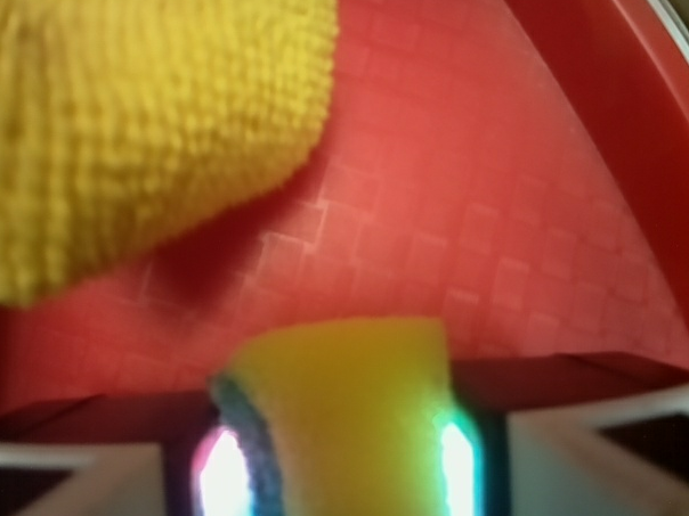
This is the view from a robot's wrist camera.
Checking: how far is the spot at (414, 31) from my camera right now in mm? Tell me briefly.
Estimated at 75 millimeters.

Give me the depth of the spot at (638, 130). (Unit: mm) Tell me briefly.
70 millimeters.

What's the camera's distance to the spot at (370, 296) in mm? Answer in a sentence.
It's roughly 71 millimeters from the lens.

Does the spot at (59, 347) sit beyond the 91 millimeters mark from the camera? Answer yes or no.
no

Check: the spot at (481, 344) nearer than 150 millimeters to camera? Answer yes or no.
yes

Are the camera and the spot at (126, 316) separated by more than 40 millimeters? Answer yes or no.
yes

